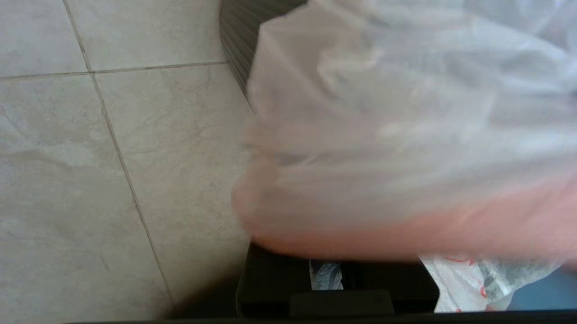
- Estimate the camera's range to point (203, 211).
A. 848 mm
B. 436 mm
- B.
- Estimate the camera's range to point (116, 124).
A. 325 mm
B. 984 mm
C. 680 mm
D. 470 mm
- A.
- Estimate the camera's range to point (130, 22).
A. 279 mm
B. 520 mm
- A.
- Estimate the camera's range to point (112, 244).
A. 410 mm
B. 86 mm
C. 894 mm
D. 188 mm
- A.
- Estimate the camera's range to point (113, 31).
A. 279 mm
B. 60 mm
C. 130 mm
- A.
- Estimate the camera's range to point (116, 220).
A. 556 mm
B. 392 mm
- B.
